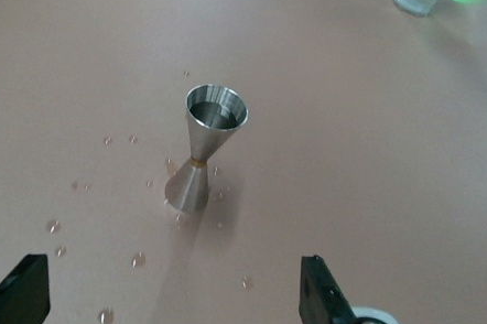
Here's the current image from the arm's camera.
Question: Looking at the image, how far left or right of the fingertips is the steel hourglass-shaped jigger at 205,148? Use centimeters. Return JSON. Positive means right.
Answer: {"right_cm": 1.1}

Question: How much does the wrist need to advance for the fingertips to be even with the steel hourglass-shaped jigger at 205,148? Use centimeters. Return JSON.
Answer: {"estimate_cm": 16.5}

